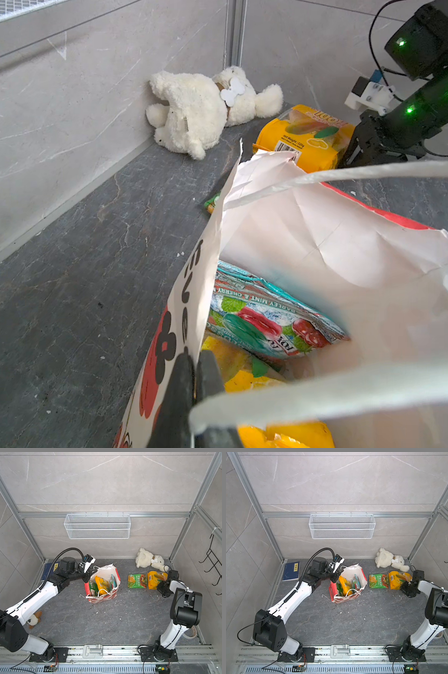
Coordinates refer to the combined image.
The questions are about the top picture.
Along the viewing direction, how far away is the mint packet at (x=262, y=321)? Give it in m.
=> 0.263 metres
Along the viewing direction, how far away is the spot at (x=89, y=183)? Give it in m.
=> 0.502 metres
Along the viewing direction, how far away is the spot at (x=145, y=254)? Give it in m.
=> 0.419 metres
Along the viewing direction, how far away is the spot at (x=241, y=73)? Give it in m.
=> 0.557 metres
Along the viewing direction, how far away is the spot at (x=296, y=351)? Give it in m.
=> 0.280 metres
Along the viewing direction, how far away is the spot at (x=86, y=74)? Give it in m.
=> 0.408 metres
